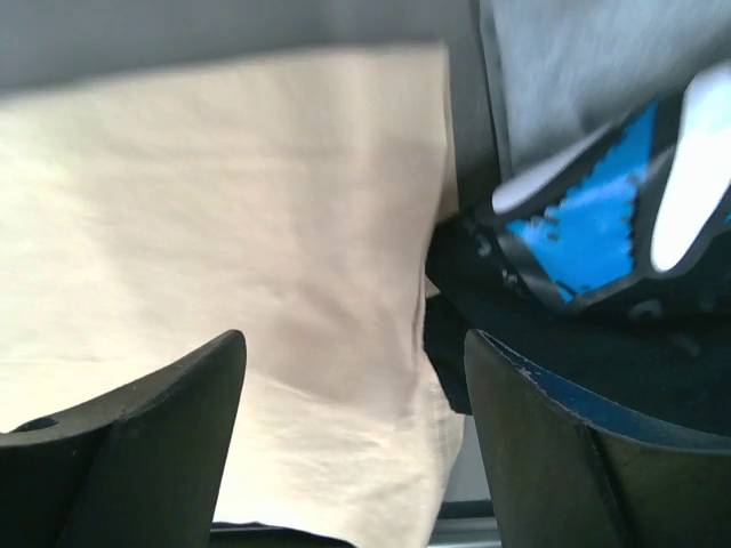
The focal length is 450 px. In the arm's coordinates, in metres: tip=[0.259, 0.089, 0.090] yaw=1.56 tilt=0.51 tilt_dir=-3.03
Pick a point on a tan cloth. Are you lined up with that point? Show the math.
Tan cloth: pixel (255, 196)
Where the gripper would land: (367, 258)
Offset right in the picture ≈ -0.054 m
Offset up in the picture ≈ 0.030 m
Picture right, in the arm's axes = (cos(yaw), sin(yaw)) = (cos(1.56), sin(1.56)) = (0.011, 1.000)
Picture up, in the arm's axes = (-sin(yaw), cos(yaw)) = (-1.000, 0.011)
Move = offset right × picture right + offset up × picture up = -0.054 × (0.011, 1.000) + 0.030 × (-1.000, 0.011) = (-0.031, -0.054) m
New position = tip + move = (0.259, 0.089) + (-0.031, -0.054) = (0.228, 0.035) m
Distance to move = √((-0.031)² + (-0.054)²) = 0.062 m
Lined up (within 0.02 m)? 0.062 ≥ 0.02, so no
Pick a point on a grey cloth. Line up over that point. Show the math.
Grey cloth: pixel (577, 62)
Where the gripper would land: (367, 258)
Offset right in the picture ≈ 0.078 m
Offset up in the picture ≈ 0.089 m
Picture right, in the arm's axes = (cos(yaw), sin(yaw)) = (cos(1.56), sin(1.56)) = (0.011, 1.000)
Picture up, in the arm's axes = (-sin(yaw), cos(yaw)) = (-1.000, 0.011)
Move = offset right × picture right + offset up × picture up = 0.078 × (0.011, 1.000) + 0.089 × (-1.000, 0.011) = (-0.088, 0.079) m
New position = tip + move = (0.259, 0.089) + (-0.088, 0.079) = (0.171, 0.168) m
Distance to move = √((-0.088)² + 0.079²) = 0.118 m
Already lined up (within 0.02 m)? 0.118 ≥ 0.02, so no
